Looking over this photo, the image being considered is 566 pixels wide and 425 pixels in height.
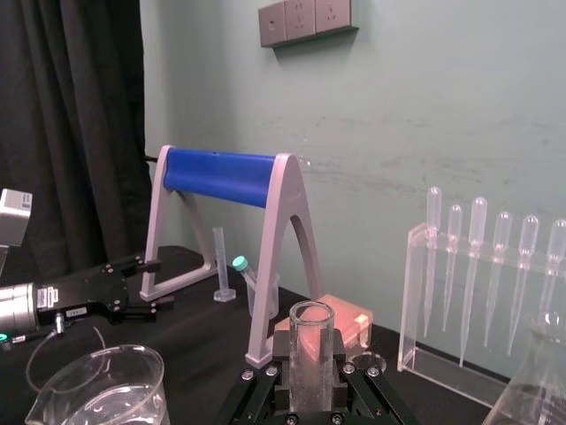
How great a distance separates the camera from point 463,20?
1.940 feet

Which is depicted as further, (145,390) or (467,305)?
(467,305)

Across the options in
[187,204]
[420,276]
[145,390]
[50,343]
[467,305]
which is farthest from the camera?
[187,204]

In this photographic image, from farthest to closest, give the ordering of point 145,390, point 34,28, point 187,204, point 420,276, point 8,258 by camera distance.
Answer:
point 8,258 → point 34,28 → point 187,204 → point 420,276 → point 145,390

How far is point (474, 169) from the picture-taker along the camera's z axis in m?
0.64

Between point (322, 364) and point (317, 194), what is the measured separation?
30.33 inches

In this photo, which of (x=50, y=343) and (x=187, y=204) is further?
(x=187, y=204)

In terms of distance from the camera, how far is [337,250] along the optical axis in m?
0.89

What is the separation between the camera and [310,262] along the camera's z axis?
20.51 inches

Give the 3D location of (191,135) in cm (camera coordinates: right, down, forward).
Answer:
(-33.1, -28.9, 121.0)

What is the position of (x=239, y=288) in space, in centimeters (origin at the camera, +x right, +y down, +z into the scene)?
(-9.2, 13.7, 68.1)

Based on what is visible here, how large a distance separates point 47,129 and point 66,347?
0.68 metres

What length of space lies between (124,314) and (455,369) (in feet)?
1.37

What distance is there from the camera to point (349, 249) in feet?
2.85

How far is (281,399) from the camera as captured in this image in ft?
0.47

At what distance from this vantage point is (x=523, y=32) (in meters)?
0.54

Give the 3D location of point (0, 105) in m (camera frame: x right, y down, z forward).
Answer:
(-0.792, -0.311, 0.956)

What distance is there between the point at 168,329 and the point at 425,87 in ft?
2.07

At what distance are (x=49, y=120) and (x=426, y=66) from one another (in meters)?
0.95

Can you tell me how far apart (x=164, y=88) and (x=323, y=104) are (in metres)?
0.71

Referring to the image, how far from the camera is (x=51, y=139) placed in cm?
93.7

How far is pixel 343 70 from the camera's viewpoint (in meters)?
0.77

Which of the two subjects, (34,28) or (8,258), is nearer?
(34,28)
